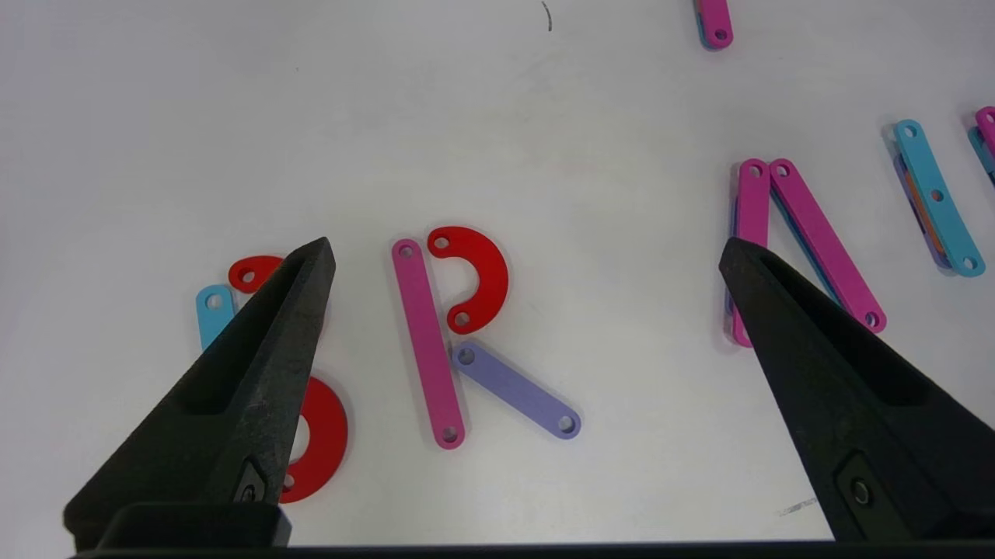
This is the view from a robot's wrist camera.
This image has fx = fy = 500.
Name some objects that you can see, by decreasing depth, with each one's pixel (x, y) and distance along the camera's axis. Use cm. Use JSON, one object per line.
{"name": "light blue plastic strip", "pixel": [982, 151], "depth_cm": 37.0}
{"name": "magenta plastic strip", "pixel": [752, 198], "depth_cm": 33.5}
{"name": "light blue plastic strip", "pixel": [964, 257], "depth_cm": 33.5}
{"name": "magenta plastic strip", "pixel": [843, 277], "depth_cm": 32.4}
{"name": "red curved plastic piece", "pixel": [469, 316], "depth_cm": 30.8}
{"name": "red curved plastic piece", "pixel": [261, 266], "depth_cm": 30.6}
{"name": "purple plastic strip", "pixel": [469, 358], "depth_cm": 30.4}
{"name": "magenta plastic strip", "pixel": [431, 354], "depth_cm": 29.9}
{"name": "light blue plastic strip", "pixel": [214, 304], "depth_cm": 29.6}
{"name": "red curved plastic piece", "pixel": [325, 415], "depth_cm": 28.5}

